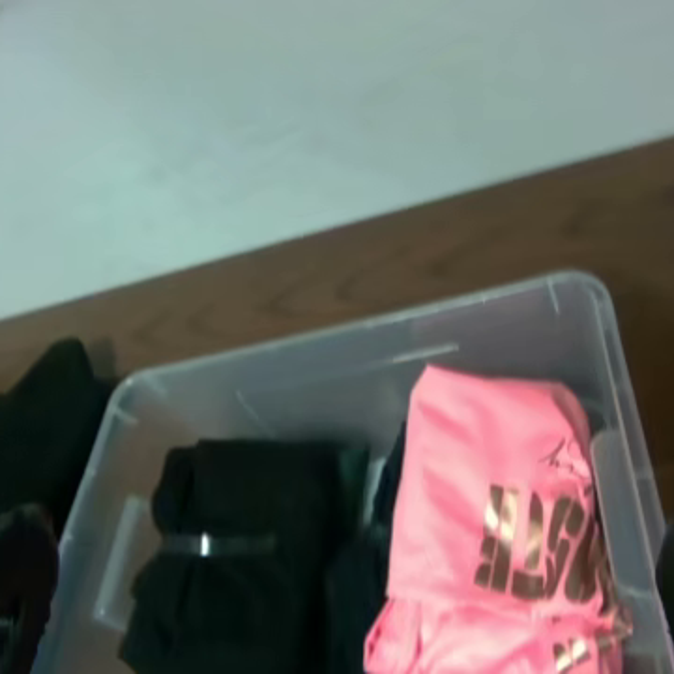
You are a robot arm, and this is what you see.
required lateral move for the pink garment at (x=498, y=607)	right
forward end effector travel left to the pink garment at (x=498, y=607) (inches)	6.9
